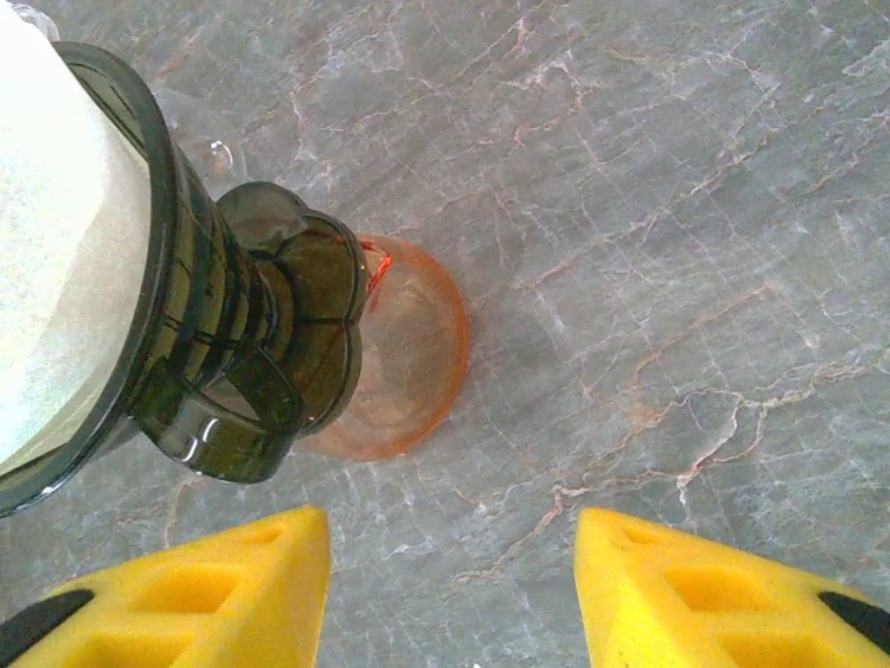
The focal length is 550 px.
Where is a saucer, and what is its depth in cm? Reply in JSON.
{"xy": [403, 348], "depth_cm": 25.8}
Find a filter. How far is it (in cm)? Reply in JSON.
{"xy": [63, 237], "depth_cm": 8.8}
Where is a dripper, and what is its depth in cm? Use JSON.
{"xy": [230, 348], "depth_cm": 12.6}
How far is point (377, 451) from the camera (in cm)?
25.8
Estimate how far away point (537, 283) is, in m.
0.24
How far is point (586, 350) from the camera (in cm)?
22.7
